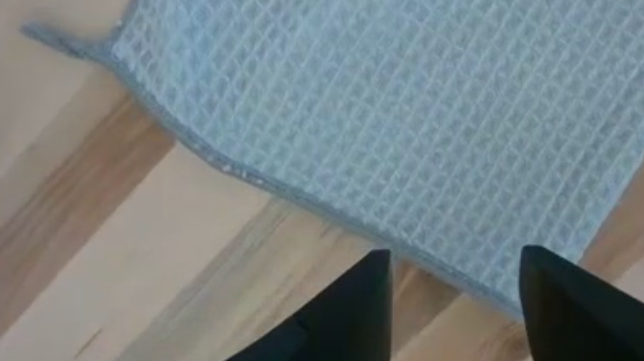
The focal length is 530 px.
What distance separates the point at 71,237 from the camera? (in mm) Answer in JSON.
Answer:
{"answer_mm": 248}
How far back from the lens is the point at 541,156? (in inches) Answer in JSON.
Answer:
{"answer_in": 8.2}
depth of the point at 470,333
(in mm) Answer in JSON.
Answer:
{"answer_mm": 229}
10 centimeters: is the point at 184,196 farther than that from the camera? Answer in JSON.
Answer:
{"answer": true}
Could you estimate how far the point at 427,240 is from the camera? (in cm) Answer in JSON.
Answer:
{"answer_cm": 22.1}
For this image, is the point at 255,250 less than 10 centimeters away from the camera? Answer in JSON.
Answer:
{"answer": false}
